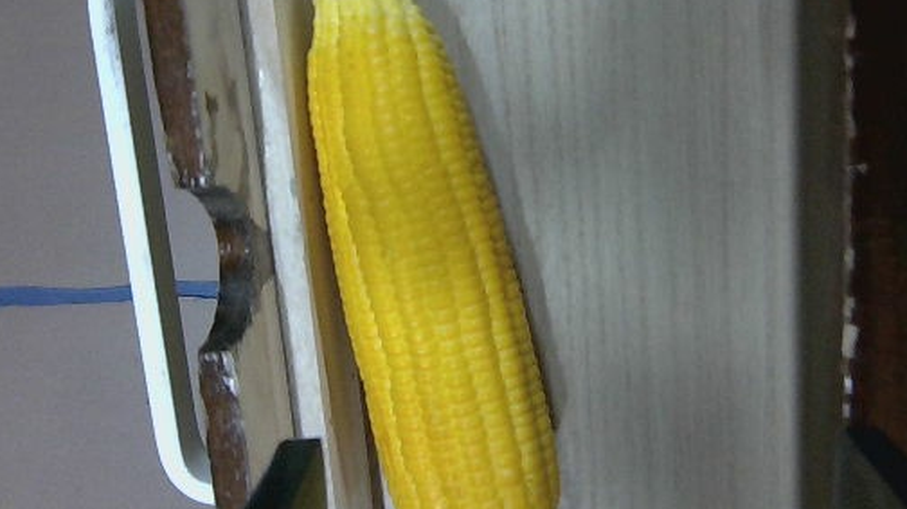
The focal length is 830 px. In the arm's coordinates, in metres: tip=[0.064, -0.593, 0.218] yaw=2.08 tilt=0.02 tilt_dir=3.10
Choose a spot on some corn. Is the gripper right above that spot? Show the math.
Corn: at (423, 331)
Going straight down, the gripper lands at: (562, 392)
Error right in the picture ≈ -0.030 m
Error up in the picture ≈ 0.020 m
Picture right, in the arm's axes = (cos(yaw), sin(yaw)) = (cos(2.08), sin(2.08)) = (-0.487, 0.873)
Picture up, in the arm's axes = (-sin(yaw), cos(yaw)) = (-0.873, -0.487)
Move = error right * picture right + error up * picture up = -0.030 * (-0.487, 0.873) + 0.020 * (-0.873, -0.487) = (-0.003, -0.036) m
New position = tip + move = (0.064, -0.593) + (-0.003, -0.036) = (0.061, -0.629) m
Length of the move = sqrt((-0.003)^2 + (-0.036)^2) = 0.036 m
Lined up (within 0.02 m)? 0.036 >= 0.02, so no
